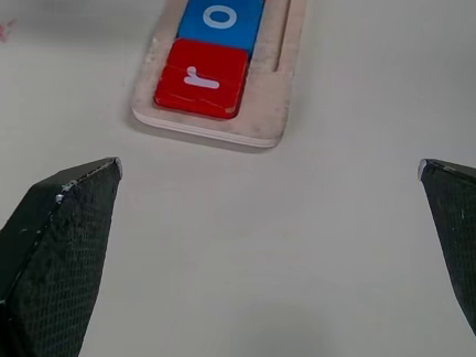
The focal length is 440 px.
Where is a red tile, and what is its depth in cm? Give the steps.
Location: (202, 82)
Opposite edges: (164, 70), (242, 86)
Size in the image = sqrt((242 - 164)**2 + (86 - 70)**2) = 80 px
Real size ~ 3.0 cm
Depth = focal length * real size / size in the image = 440 * 3.0 / 80 = 16.5 cm
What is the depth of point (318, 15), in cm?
19.5
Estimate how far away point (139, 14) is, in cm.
18.6
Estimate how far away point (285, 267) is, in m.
0.141
